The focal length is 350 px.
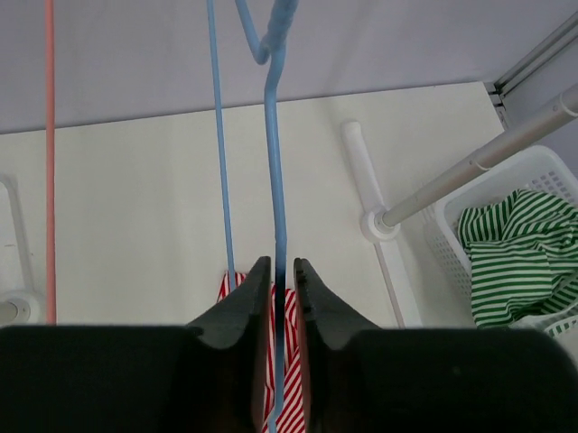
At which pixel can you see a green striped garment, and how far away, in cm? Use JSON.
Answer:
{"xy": [519, 253], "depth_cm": 46.1}

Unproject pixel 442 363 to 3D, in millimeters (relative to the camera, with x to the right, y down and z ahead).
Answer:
(14, 13, 32)

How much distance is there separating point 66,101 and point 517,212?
2.162 feet

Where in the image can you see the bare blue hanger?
(273, 135)

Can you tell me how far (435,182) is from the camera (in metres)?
0.396

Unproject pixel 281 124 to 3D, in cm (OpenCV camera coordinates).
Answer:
(-1.5, -16.3, 60.0)

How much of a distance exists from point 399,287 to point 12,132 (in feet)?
2.024

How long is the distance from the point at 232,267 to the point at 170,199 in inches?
5.46

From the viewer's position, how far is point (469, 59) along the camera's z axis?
64.0cm

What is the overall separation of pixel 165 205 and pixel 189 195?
3.7 centimetres

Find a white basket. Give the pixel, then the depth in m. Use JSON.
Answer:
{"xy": [542, 172], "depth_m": 0.578}

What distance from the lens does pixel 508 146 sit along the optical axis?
299 mm

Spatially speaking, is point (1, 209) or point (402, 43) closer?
point (1, 209)

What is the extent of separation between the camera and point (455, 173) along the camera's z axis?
1.191 feet

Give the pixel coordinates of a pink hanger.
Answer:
(50, 135)

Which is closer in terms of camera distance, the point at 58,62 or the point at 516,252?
the point at 58,62

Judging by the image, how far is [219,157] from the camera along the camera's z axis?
0.556 meters

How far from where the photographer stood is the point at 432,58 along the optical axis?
0.609 m

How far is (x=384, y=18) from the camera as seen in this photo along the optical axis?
0.484 m

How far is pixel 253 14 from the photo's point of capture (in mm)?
422

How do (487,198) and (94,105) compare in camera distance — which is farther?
(487,198)
